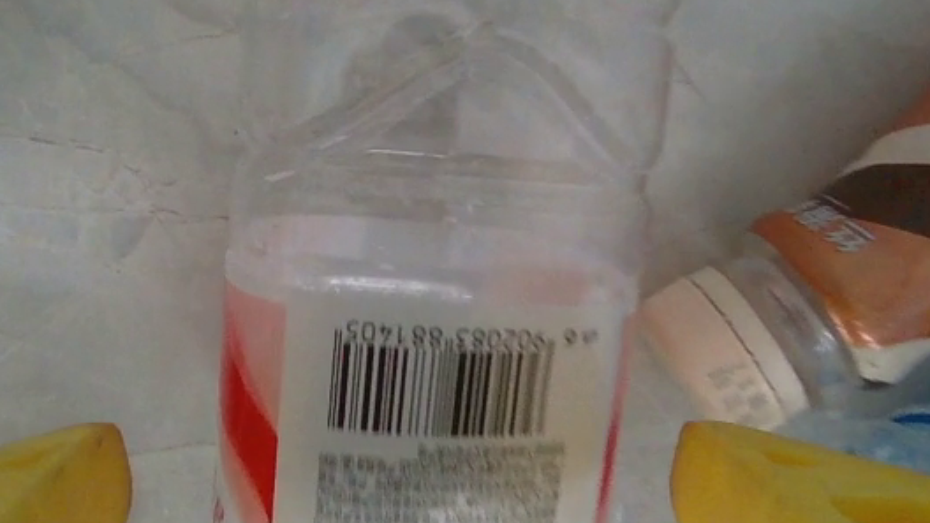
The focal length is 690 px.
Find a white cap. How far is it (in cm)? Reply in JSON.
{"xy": [705, 328], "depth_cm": 12.6}
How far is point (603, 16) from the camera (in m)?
0.14
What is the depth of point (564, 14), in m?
0.14
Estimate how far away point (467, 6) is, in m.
0.14
